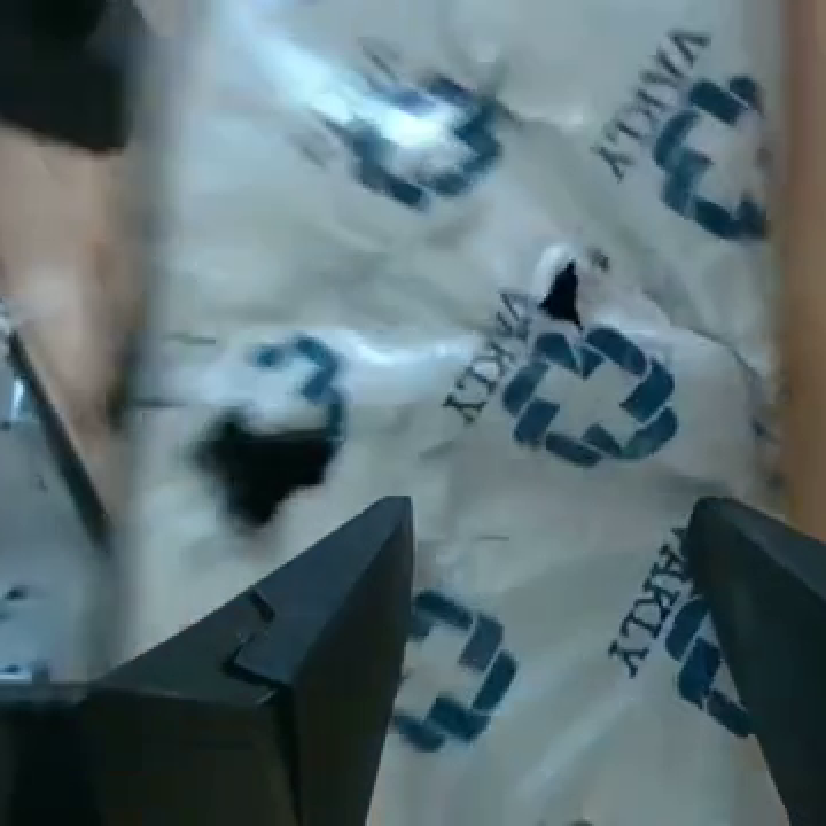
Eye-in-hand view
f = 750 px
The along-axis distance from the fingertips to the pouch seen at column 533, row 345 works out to 41 millimeters.
